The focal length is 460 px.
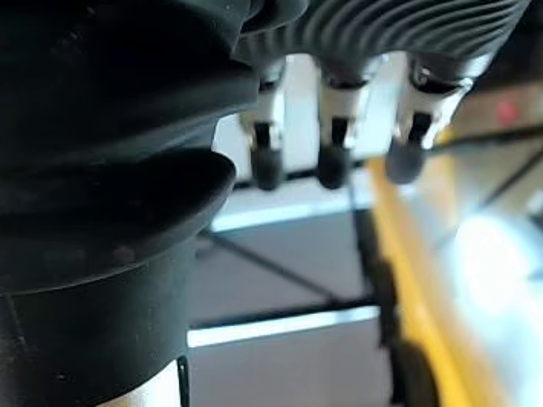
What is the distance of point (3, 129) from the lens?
5.1 cm

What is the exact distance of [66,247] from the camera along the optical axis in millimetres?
53

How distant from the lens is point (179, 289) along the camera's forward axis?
0.080m

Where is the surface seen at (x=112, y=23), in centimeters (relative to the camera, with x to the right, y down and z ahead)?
(-1.9, -2.2, 5.9)

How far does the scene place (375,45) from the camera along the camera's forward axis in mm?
118

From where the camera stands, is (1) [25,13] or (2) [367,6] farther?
(2) [367,6]

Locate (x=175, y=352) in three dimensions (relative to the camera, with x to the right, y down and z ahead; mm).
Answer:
(-17, 27, 80)

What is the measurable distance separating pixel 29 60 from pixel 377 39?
86mm

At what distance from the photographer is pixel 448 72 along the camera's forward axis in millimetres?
147

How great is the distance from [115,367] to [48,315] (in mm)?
13

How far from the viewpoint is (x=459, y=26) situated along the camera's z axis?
0.382 ft

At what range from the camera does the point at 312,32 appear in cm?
11.2

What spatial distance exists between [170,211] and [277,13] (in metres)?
0.045

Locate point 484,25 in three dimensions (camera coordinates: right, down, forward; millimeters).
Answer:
(53, -44, 119)

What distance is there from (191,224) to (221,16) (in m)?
0.032

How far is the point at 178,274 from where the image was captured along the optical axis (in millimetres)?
78

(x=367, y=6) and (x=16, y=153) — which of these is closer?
(x=16, y=153)

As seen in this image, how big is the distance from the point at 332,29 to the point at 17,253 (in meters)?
0.087

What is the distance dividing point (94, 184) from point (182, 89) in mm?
19

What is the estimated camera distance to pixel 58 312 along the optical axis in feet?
0.187
